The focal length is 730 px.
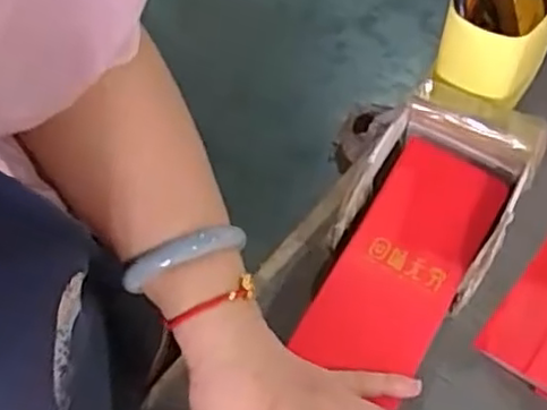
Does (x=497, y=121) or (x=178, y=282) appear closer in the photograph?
(x=178, y=282)

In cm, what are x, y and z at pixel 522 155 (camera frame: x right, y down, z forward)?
(17.0, -3.4, 48.3)

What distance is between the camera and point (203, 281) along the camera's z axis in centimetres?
39.4

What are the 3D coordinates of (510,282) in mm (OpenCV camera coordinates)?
(169, 56, 504)

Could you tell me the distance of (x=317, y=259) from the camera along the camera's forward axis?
51.5cm

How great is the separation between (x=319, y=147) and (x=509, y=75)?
86.5 cm

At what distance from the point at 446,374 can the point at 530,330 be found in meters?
0.065

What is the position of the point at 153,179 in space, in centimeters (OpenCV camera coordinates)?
(-6.2, -1.3, 40.3)

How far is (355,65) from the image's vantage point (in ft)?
4.640

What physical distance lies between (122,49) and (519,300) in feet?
1.000

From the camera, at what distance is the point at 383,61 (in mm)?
1408

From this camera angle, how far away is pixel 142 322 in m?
0.487

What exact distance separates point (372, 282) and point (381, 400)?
0.082 m

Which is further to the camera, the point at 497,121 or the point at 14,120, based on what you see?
the point at 497,121

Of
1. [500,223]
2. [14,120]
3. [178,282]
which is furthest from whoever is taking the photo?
[500,223]

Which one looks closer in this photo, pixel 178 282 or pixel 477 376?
pixel 178 282

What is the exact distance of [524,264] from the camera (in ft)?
1.674

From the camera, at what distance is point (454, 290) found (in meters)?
0.464

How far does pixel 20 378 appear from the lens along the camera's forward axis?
28.5 centimetres

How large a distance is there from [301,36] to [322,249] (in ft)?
3.434

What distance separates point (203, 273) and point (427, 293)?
15.5cm

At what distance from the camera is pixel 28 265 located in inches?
11.43

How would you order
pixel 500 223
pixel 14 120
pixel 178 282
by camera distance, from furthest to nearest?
pixel 500 223, pixel 178 282, pixel 14 120
